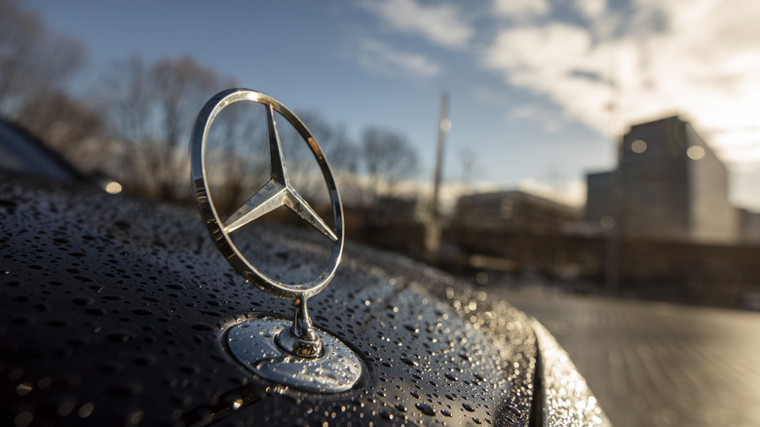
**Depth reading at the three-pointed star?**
Seen from the camera, the three-pointed star lies at a depth of 114 millimeters.

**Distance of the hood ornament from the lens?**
In this image, the depth of the hood ornament is roughly 109 millimeters.

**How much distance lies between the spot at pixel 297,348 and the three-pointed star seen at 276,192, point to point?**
The three-pointed star seen at 276,192 lies at a distance from the spot at pixel 297,348 of about 34 millimeters.

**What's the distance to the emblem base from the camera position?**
The distance between the lens and the emblem base is 100 millimeters.

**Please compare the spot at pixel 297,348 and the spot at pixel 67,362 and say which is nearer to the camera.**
Of the spot at pixel 67,362 and the spot at pixel 297,348, the one nearer the lens is the spot at pixel 67,362.

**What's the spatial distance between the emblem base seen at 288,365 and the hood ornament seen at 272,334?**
The 3D distance between the emblem base seen at 288,365 and the hood ornament seen at 272,334 comes to 11 millimeters.

